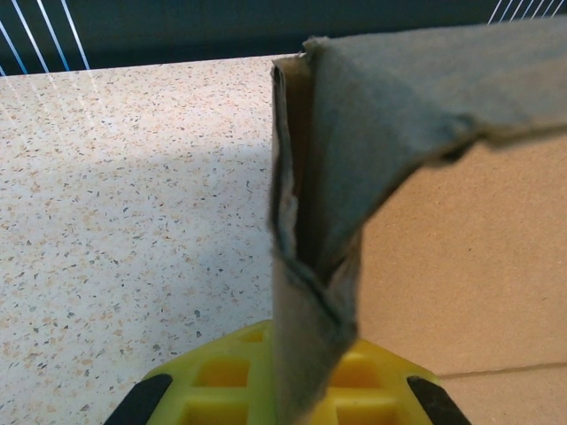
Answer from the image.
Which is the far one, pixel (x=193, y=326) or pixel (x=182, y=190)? Pixel (x=182, y=190).
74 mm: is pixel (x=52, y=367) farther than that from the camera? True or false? True.
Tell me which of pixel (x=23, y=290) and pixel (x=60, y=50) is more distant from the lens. Pixel (x=60, y=50).
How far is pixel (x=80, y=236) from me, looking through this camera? Around 217 mm.
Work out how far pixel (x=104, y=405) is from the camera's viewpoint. Around 162 mm.
